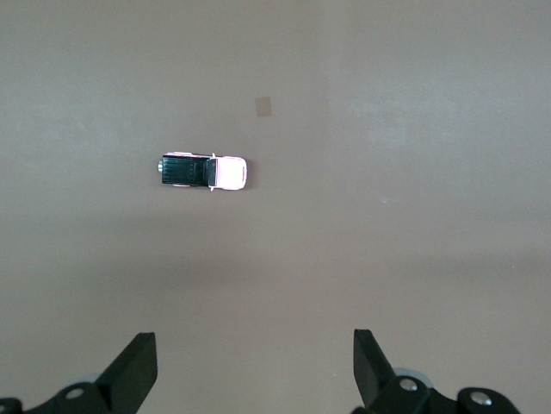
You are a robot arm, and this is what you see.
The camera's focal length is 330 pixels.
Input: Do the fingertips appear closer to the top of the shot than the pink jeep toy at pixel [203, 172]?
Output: No
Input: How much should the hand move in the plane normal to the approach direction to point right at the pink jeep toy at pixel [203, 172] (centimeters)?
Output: Left 10.2cm; up 8.9cm
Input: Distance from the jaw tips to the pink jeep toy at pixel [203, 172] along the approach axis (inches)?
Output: Approximately 13.5in
